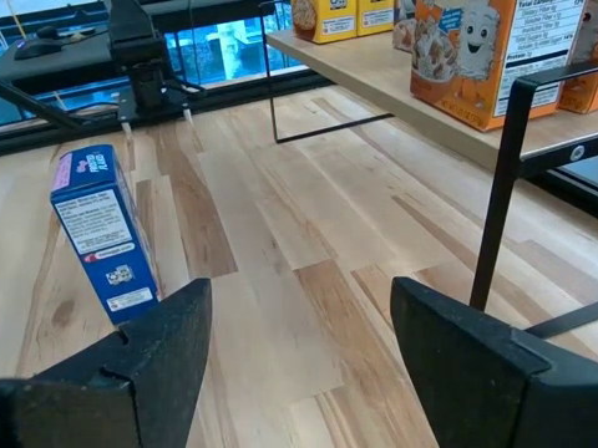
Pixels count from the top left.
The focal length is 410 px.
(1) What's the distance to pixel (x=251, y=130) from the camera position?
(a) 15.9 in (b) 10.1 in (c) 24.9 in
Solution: (c)
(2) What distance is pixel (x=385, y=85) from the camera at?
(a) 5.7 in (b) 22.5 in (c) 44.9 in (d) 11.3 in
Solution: (d)
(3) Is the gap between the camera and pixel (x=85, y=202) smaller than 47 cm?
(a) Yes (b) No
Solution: (a)
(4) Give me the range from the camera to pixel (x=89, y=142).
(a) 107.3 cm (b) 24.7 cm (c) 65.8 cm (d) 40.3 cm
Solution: (c)
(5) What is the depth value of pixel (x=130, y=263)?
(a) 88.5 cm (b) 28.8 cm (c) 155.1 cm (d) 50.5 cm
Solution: (b)
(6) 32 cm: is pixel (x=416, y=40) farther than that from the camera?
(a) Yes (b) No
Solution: (b)
